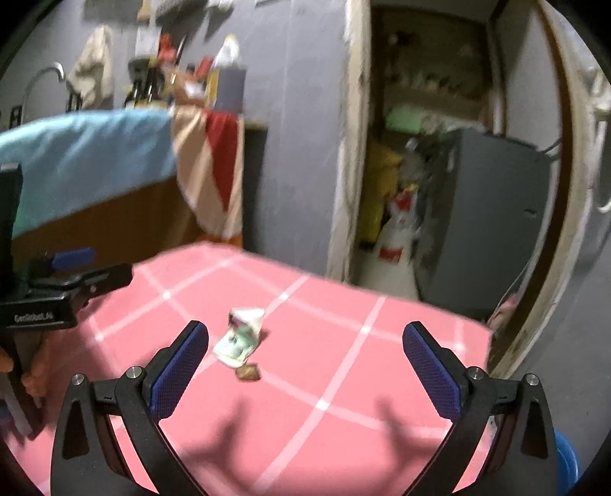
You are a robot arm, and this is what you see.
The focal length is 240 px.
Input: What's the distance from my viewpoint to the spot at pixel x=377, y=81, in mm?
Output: ~1341mm
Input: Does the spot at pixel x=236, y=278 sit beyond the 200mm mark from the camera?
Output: yep
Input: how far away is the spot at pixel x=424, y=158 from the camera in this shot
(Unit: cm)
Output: ~123.4cm
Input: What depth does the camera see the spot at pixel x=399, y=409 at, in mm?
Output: ~143mm
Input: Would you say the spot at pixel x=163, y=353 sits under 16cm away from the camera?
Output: yep
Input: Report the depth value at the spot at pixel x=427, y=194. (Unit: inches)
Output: ~49.3in
